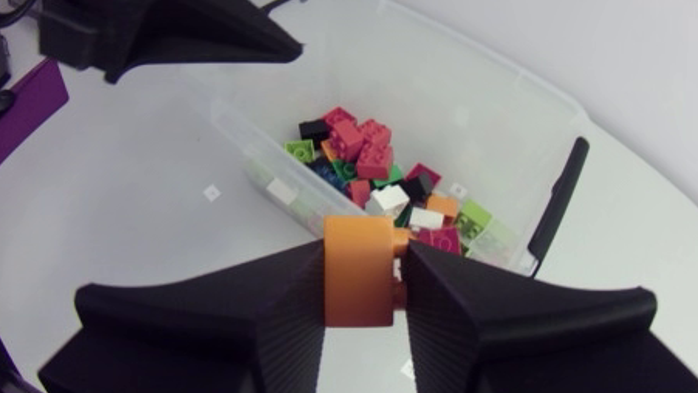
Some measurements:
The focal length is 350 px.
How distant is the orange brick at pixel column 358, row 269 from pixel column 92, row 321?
7 cm.
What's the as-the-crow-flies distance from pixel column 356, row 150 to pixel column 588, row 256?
30 cm.
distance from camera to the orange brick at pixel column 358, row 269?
10 cm.
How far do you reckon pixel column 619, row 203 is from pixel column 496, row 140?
26 cm.
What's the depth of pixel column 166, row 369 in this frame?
4 cm.
